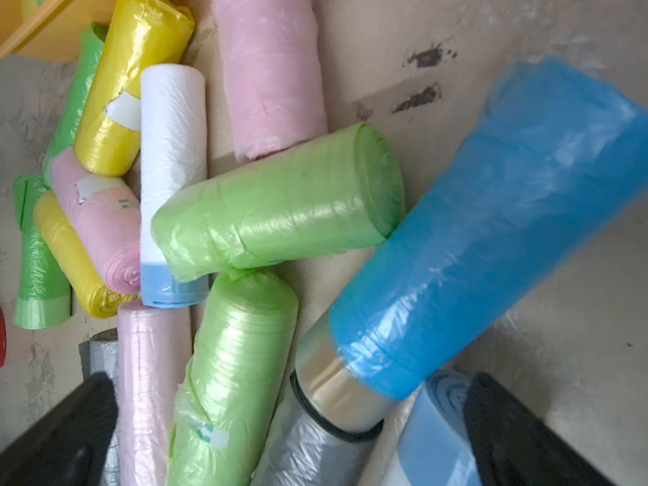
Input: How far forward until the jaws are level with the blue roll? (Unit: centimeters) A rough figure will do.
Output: 4 cm
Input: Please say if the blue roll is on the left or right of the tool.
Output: Right
